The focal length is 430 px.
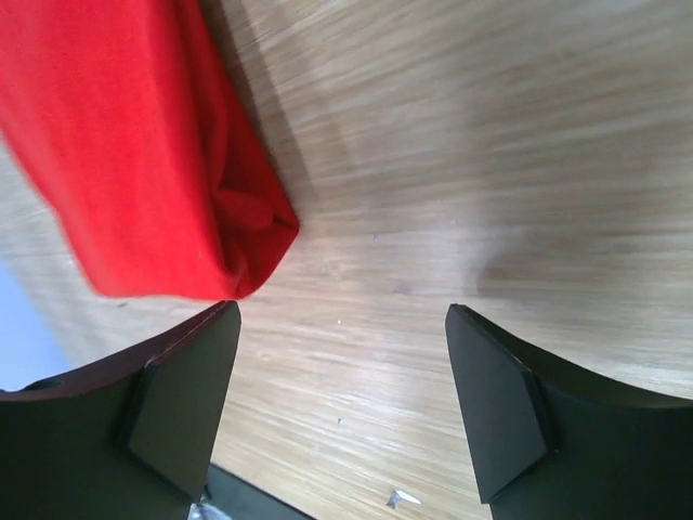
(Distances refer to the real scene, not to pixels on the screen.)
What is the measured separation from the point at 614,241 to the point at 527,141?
0.122ft

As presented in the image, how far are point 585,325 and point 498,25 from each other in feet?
0.31

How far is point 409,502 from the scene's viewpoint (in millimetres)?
258

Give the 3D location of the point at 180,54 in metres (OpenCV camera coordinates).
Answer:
(-0.056, -0.068, 0.140)

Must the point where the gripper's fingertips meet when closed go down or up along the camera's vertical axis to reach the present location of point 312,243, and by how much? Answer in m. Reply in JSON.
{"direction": "up", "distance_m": 0.025}

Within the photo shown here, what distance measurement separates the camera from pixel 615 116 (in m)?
0.10

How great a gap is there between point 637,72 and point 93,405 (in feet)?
0.43

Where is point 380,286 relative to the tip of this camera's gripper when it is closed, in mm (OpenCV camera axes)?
(17, -6, 33)

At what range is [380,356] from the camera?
0.675 feet

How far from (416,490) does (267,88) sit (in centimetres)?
23.0

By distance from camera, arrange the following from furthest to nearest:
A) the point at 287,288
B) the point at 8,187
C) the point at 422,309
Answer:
the point at 8,187
the point at 287,288
the point at 422,309

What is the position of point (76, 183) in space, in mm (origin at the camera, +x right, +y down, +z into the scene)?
(-135, -38, 208)

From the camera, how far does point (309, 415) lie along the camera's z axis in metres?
0.28

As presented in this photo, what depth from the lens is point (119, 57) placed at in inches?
5.89

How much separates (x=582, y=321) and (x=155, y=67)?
0.16 m

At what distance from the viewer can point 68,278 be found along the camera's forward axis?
45.3 centimetres

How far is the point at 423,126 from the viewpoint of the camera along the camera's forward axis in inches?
5.32

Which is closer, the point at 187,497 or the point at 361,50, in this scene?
the point at 187,497

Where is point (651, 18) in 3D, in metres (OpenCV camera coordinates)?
(0.066, -0.053, 0.092)

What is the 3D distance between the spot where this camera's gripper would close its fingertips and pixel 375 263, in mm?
35

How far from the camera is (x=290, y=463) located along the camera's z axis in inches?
13.43

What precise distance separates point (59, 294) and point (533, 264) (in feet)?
1.82

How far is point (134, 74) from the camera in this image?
148 millimetres

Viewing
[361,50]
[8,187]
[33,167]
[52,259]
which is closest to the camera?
[361,50]

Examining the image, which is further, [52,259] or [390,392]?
[52,259]

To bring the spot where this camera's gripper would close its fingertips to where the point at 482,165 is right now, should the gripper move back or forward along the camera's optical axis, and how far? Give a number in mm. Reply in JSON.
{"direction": "back", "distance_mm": 19}

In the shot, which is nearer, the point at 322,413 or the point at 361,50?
the point at 361,50
